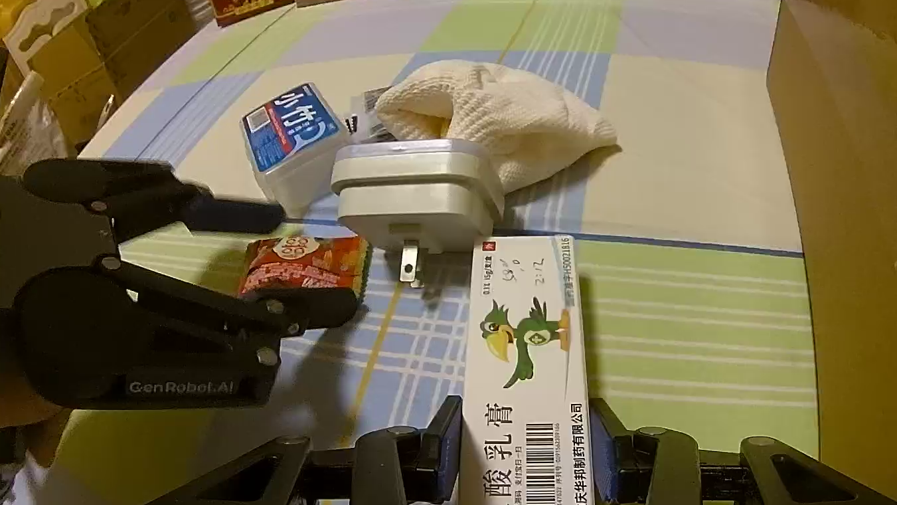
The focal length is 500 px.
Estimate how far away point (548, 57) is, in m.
0.323
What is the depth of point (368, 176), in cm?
17.5
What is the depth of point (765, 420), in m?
0.164
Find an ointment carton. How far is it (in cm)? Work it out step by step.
Pixel: (526, 396)
Endpoints: (463, 392), (587, 391)
Size in the image = √((587 - 463)² + (392 - 391)²) = 124 px
True size ≈ 3.5 cm
Depth = focal length × true size / size in the image = 500 × 3.5 / 124 = 14.1 cm
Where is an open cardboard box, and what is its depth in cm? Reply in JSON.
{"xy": [892, 203], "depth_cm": 11.6}
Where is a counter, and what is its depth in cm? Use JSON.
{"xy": [659, 203], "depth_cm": 23.1}
